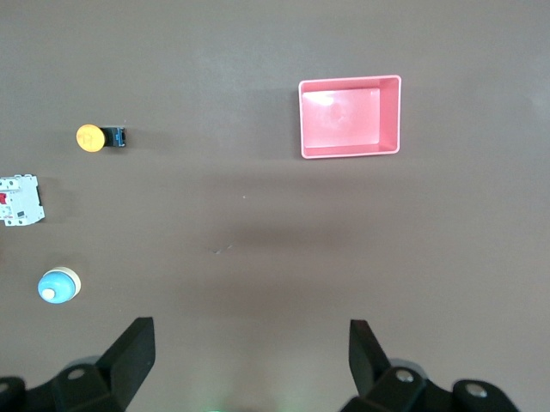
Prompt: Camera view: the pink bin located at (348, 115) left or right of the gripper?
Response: Right, that's it.

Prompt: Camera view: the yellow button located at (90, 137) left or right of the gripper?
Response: Left, that's it.

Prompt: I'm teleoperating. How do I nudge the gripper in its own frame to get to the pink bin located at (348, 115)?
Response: It's 130 mm right, 164 mm up and 396 mm forward in the gripper's frame.

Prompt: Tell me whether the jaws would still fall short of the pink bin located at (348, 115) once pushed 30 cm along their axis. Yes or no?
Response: yes

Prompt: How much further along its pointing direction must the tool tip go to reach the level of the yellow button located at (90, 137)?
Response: 322 mm from the fingertips.

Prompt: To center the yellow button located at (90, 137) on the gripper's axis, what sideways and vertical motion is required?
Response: Go 250 mm left and 122 mm up.

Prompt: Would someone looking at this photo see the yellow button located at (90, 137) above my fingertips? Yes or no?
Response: Yes.

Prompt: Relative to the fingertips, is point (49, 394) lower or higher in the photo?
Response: In the photo, point (49, 394) appears lower than the fingertips.

